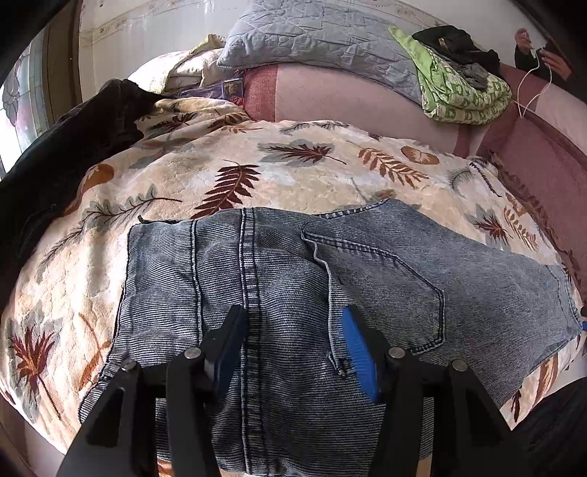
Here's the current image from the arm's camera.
Pixel (x=229, y=315) — depth, in inches? Just the number. 4.0
closer to camera: pixel (x=305, y=117) or pixel (x=357, y=416)? pixel (x=357, y=416)
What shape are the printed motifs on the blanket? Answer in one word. Leaves
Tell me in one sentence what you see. A dark, faded denim garment is spread out on a cream leaf-print blanket, with my black gripper fingers reaching over it.
Of the point at pixel (x=294, y=293) and the cream leaf-print fleece blanket at pixel (x=294, y=177), which has the smaller depth? point at pixel (x=294, y=293)
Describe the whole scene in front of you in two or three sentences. A faded denim garment with thick seams lies on a cream blanket printed with brown and grey leaves, and two dark gripper fingers are at the bottom of the view. Behind it is mauve upholstery with a grey quilted item and a green patterned cloth piled on top. Dark fabric is draped at the left, and part of a person's hands can be seen at the upper right.
does pixel (x=375, y=104) sit closer to the lens than pixel (x=399, y=299) does No.
